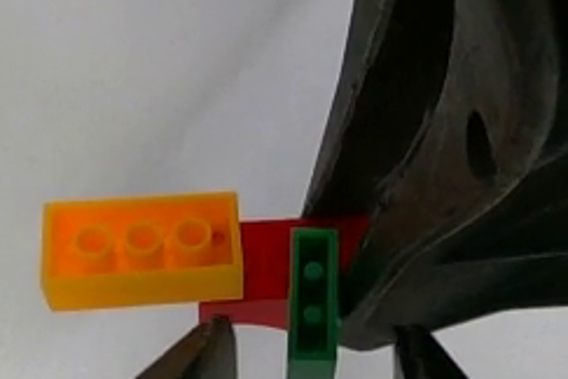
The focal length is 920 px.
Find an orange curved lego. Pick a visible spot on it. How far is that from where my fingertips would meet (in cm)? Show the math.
Where the fingertips would meet: pixel (311, 339), depth ≈ 14.9 cm
Orange curved lego: pixel (129, 249), depth ≈ 14.7 cm
Ahead = object depth − fingertip depth = 14.7 − 14.9 = -0.2 cm
Right of the fingertips ≈ -2.9 cm
Down from the fingertips ≈ -1.5 cm
Distance = √(ahead² + right² + down²) = √((-0.2)² + (-2.9)² + (-1.5)²) = 3.3 cm
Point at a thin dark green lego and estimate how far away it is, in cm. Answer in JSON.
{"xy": [316, 246], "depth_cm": 15.5}
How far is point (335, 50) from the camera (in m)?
0.310
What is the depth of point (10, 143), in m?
0.271
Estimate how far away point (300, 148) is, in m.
0.305
